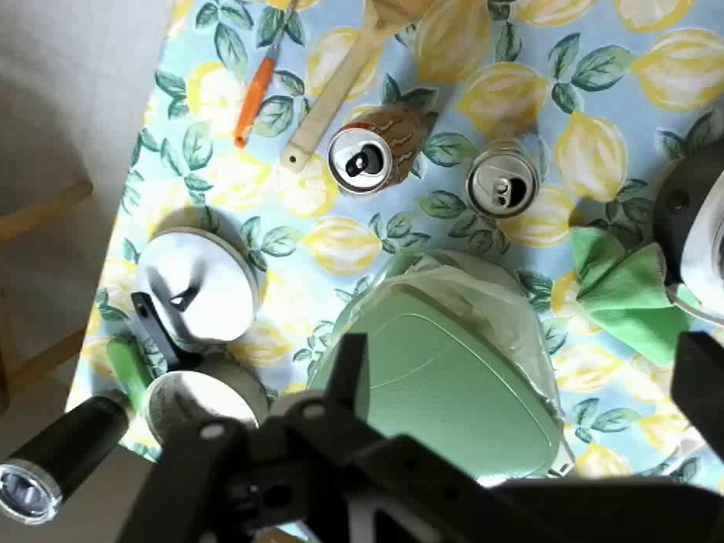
Question: Quick check: width of the silver can at (502, 179)?
A. 9.5 centimetres B. 3.4 centimetres C. 5.7 centimetres D. 2.0 centimetres
Answer: C

Question: the depth at the green cloth?
A. 57.3 centimetres B. 15.6 centimetres C. 29.9 centimetres
Answer: A

Question: Which has the lower depth value, the black tumbler or the silver can at (502, 179)?
A. the silver can B. the black tumbler
Answer: A

Question: Tell me how wide the black tumbler is.
A. 8.4 centimetres B. 3.9 centimetres C. 0.8 centimetres D. 1.8 centimetres
Answer: A

Question: Estimate, in the real 3D scene, the distance from the green cloth at (622, 297) to the black tumbler at (29, 484).
A. 70.1 centimetres B. 124.6 centimetres
Answer: A

